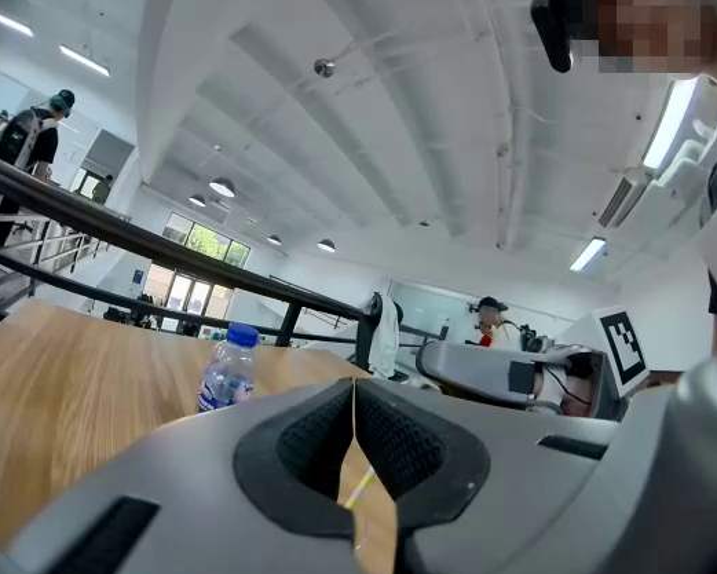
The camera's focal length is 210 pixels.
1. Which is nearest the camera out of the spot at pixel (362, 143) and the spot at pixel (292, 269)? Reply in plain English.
The spot at pixel (362, 143) is closest.
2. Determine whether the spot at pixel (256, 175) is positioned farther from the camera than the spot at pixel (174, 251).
Yes.
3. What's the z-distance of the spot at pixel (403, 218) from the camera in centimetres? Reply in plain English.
The camera is 550 cm from the spot at pixel (403, 218).
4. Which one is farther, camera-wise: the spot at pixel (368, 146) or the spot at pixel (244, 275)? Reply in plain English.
The spot at pixel (368, 146) is the more distant one.
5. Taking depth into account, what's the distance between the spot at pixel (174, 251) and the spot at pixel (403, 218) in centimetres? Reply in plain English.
Roughly 559 cm in a straight line.
